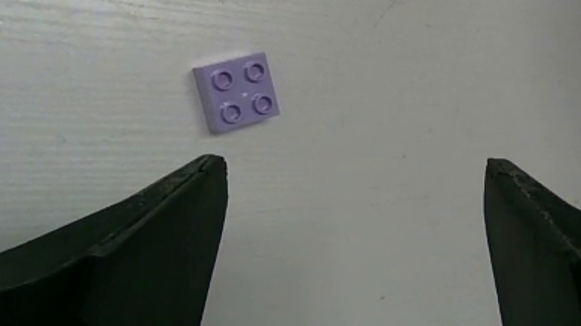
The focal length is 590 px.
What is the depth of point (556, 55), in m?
0.41
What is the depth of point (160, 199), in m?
0.11
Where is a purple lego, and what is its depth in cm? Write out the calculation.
Position in the image: (236, 89)
Edges: (203, 102), (273, 82)
Size in the image = √((273 - 203)² + (102 - 82)²) = 73 px
Physical size ≈ 3.4 cm
Depth = focal length × physical size / size in the image = 590 × 3.4 / 73 = 27.5 cm
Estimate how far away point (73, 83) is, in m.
0.26
